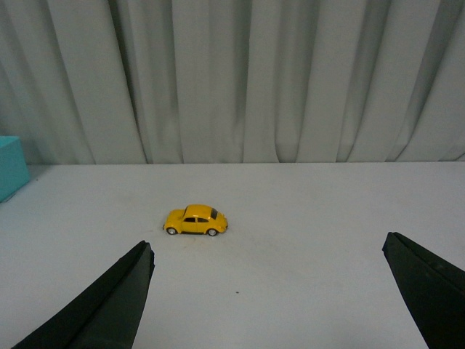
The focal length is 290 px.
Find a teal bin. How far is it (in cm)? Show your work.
Pixel: (13, 170)
Endpoints: (14, 137), (14, 191)
Apparent size = 191 - 137 = 54 px
Real size ~ 11.5 cm
Distance from the camera = focal length * real size / apparent size = 290 * 11.5 / 54 = 61.8 cm
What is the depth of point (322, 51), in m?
0.542
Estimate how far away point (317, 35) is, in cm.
53.0
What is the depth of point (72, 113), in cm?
62.0
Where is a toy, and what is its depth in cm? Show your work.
Pixel: (199, 218)
Endpoints: (167, 218), (227, 221)
Apparent size = sqrt((227 - 167)**2 + (221 - 218)**2) = 60 px
Real size ~ 10.1 cm
Distance from the camera = focal length * real size / apparent size = 290 * 10.1 / 60 = 48.8 cm
